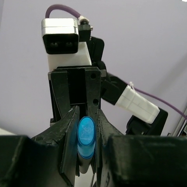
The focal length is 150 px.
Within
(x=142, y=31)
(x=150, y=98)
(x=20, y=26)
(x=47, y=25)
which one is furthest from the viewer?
(x=20, y=26)

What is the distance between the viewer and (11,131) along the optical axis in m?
0.783

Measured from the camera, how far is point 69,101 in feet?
0.602

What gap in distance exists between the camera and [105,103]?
77.2 cm

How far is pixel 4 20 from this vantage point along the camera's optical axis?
76.6 cm

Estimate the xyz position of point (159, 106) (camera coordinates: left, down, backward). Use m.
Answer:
(-0.311, 0.063, -0.714)

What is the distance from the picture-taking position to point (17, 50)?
0.795 metres

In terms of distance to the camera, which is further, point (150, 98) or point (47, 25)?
point (150, 98)

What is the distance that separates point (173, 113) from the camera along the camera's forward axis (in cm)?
71.4

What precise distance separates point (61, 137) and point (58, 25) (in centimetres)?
13.4

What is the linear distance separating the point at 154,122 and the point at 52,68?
0.352 m

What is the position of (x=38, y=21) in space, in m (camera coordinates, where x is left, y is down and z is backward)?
(0.264, -0.346, -0.734)

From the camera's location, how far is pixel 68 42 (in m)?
0.178

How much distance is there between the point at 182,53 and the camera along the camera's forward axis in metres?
0.633

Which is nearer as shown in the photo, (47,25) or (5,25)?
(47,25)

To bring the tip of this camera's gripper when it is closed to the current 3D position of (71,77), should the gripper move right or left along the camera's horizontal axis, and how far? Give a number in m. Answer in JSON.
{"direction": "left", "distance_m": 0.019}

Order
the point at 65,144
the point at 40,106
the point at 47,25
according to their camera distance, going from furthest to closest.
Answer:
the point at 40,106
the point at 47,25
the point at 65,144

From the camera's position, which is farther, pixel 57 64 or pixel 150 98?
pixel 150 98

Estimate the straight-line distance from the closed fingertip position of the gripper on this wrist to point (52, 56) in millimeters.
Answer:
86

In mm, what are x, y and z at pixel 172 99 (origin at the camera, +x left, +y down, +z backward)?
(-359, 26, -688)

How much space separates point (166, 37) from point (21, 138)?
2.356 ft

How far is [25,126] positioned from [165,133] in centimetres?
74.1

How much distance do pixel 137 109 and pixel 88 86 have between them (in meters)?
0.249

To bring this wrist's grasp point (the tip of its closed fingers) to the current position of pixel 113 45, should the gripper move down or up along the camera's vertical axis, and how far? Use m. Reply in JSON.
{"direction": "up", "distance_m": 0.232}

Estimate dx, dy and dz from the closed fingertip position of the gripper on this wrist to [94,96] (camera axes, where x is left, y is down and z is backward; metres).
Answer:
(-0.008, -0.015, -0.036)

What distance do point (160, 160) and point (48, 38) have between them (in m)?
0.171

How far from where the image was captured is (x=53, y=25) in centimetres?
16.6
